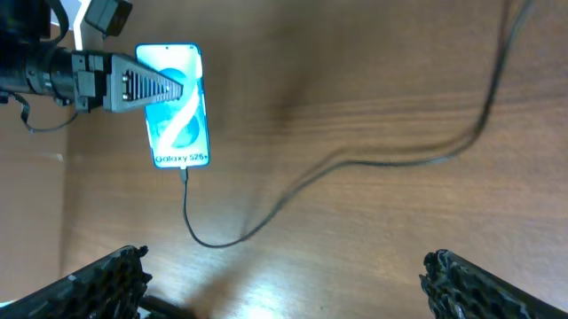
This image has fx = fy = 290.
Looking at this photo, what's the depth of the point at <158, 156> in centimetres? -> The scene depth at the point at <158, 156> is 38 cm.
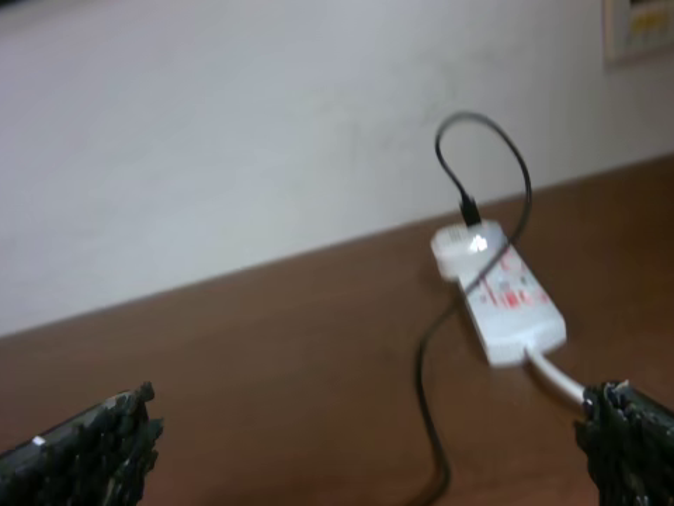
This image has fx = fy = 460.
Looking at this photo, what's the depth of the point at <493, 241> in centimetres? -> The scene depth at the point at <493, 241> is 42 cm.
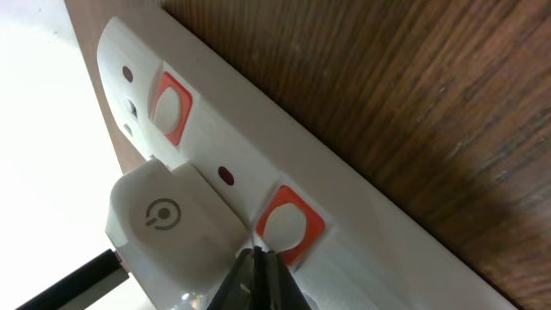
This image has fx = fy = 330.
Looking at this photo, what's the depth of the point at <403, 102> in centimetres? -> The scene depth at the point at <403, 102> is 7 cm.
